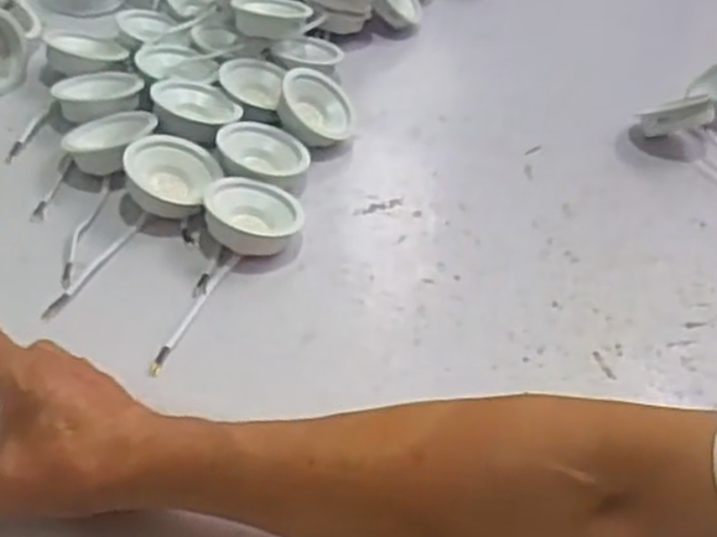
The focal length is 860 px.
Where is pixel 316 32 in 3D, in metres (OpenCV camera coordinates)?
(-0.041, -0.229, 0.818)

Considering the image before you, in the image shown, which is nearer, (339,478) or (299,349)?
(339,478)

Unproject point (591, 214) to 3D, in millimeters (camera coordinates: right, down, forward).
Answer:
(182, -43, 667)

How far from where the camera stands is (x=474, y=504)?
35.0 cm

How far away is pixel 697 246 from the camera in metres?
0.65

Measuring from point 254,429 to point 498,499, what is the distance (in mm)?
119

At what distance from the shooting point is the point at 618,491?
335 mm

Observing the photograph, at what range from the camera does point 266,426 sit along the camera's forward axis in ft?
1.33

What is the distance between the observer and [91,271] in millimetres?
568

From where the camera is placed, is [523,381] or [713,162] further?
[713,162]

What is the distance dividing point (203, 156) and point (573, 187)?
0.961ft

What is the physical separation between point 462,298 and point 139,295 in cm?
21.5

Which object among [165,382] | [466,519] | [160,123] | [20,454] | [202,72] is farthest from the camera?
[202,72]

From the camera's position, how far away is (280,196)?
618 millimetres

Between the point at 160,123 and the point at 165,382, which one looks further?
the point at 160,123

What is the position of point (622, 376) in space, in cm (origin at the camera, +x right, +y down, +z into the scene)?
(16.6, 6.8, 54.4)

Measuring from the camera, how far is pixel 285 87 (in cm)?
68.0

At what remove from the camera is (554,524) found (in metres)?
0.34

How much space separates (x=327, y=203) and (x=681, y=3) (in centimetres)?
68.5

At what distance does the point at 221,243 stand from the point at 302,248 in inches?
2.25

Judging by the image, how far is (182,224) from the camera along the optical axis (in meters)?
0.61

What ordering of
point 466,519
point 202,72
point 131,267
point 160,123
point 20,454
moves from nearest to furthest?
1. point 466,519
2. point 20,454
3. point 131,267
4. point 160,123
5. point 202,72

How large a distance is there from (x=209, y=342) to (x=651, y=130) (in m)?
0.43
